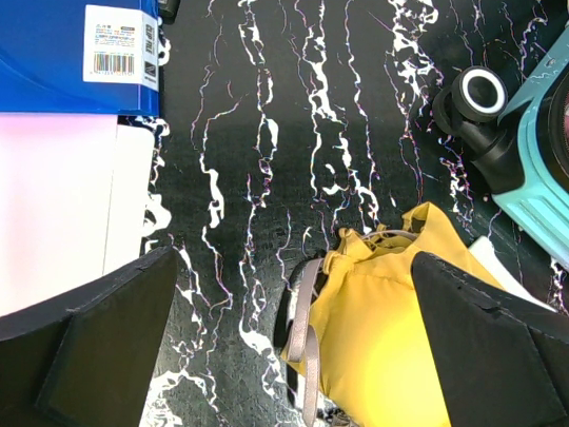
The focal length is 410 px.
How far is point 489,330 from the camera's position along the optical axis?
3.58 inches

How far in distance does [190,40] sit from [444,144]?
27.1 centimetres

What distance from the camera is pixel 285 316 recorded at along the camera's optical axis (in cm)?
36.1

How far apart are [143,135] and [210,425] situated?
0.812 ft

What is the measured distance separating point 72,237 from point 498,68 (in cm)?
45.9

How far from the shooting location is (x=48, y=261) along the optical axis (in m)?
0.330

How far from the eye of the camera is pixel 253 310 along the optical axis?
1.172 feet

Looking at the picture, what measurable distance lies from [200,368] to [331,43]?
0.329 metres

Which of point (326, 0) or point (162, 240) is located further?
point (326, 0)

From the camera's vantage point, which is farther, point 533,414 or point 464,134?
point 464,134

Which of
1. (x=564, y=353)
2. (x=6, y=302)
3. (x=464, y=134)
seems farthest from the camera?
(x=464, y=134)

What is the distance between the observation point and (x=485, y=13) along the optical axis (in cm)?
45.1

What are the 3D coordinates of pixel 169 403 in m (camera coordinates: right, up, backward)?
(-0.093, -0.153, -0.334)

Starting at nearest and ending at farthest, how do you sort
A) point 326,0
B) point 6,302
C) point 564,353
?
point 564,353 → point 6,302 → point 326,0

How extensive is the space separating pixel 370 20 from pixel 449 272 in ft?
1.245

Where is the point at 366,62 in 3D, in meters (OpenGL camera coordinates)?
(0.084, 0.155, -0.415)

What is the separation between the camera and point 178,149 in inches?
14.52

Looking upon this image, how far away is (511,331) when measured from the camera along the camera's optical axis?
0.082 m

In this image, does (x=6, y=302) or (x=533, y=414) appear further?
(x=6, y=302)

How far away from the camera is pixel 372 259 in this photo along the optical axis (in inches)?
13.69

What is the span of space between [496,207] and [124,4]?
398mm

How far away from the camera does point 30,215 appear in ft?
1.087

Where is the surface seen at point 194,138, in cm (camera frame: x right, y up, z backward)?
(-8.1, 6.8, -37.3)
